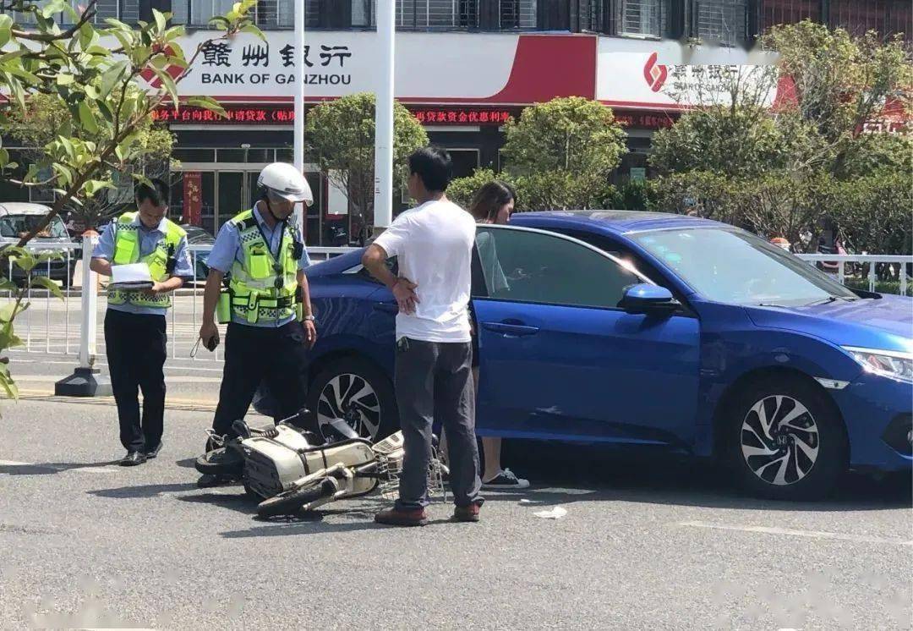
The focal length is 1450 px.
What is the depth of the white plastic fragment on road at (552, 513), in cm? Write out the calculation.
Endpoints: (535, 516), (565, 508)
Actual size ≈ 15.6 cm
Size in pixels = √((565 - 535)² + (516 - 508)²) = 31 px
Depth = focal length · actual size / size in pixels = 1450 · 15.6 / 31 = 729.7 cm
